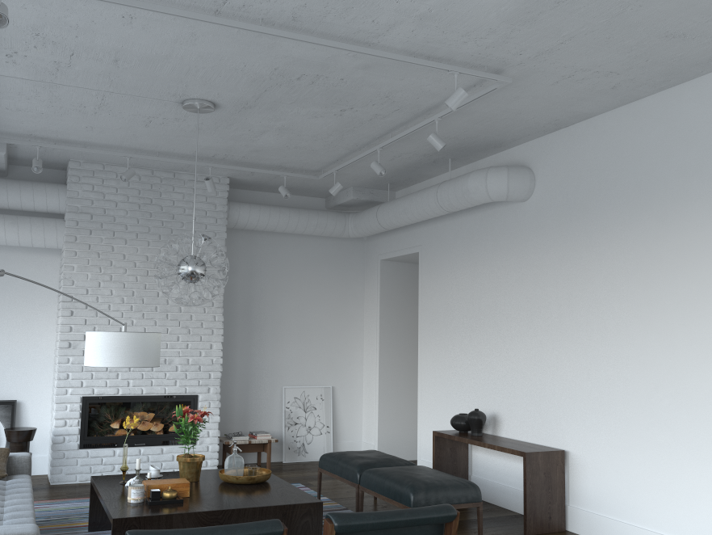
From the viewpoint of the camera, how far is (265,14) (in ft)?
13.0

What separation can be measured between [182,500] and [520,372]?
3.14 metres

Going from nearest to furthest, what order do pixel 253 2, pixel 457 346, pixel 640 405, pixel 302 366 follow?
pixel 253 2
pixel 640 405
pixel 457 346
pixel 302 366

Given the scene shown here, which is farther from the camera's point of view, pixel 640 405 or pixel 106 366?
pixel 640 405

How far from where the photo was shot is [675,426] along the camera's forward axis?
4.80 metres

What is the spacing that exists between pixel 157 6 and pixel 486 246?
403 centimetres

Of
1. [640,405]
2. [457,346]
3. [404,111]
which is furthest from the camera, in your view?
[457,346]

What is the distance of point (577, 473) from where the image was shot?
18.3 feet

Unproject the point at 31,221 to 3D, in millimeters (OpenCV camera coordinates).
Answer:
(-3256, -466, 7138)

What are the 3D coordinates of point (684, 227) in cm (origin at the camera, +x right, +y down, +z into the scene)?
(220, -27, 482)

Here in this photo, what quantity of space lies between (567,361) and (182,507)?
3.16m

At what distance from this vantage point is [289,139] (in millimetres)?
6406

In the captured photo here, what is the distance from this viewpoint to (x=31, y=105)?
556cm

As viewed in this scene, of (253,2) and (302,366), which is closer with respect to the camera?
(253,2)

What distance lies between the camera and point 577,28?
4078mm

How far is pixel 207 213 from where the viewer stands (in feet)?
25.5

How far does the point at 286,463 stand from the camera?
8.39 metres

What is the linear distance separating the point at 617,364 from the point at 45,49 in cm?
446

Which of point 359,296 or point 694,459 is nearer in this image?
point 694,459

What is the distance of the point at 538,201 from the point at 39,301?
5180 mm

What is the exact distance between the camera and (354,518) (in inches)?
121

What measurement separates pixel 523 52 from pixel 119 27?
2.42 metres

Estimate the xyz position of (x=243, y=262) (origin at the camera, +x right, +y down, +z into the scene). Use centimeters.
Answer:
(-134, -6, 851)
